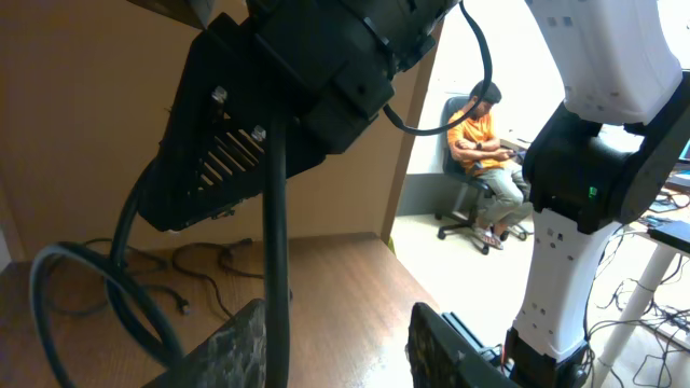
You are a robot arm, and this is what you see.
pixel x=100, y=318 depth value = 58 centimetres.
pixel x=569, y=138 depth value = 31 centimetres.
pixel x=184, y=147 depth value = 14 centimetres.
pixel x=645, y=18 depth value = 23 centimetres.
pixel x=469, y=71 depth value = 277 centimetres.
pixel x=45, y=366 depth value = 49 centimetres.
